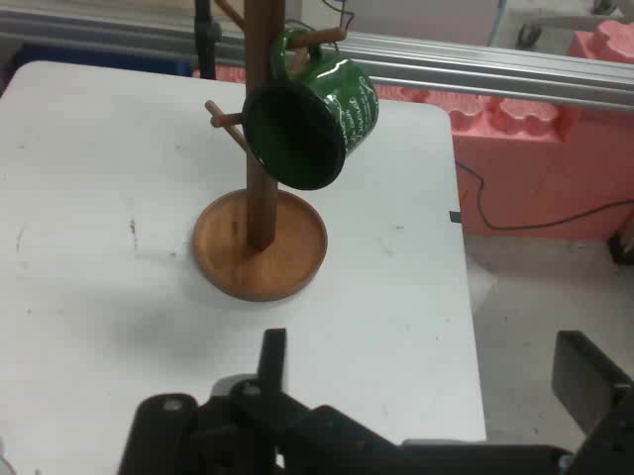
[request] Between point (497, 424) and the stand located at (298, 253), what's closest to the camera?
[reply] Comparing point (497, 424) with the stand located at (298, 253), the nearer to the camera is the stand located at (298, 253).
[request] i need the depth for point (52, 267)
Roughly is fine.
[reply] The camera is separated from point (52, 267) by 64 cm.
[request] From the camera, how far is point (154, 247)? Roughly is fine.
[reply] Point (154, 247) sits 67 cm from the camera.
